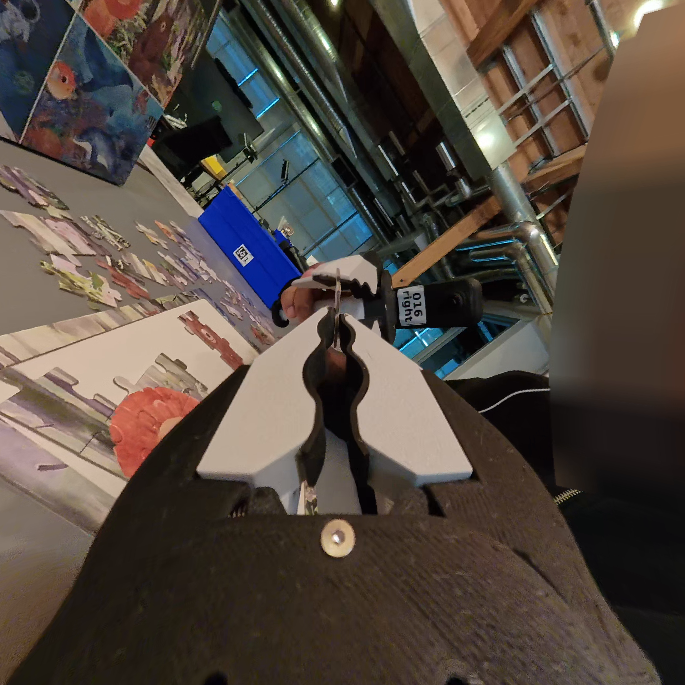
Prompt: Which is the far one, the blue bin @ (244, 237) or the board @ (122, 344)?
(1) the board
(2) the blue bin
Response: 2

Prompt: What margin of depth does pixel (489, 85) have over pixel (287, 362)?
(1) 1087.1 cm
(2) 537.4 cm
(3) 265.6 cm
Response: 3

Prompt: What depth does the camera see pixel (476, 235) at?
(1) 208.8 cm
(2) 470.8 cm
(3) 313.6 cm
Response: 3

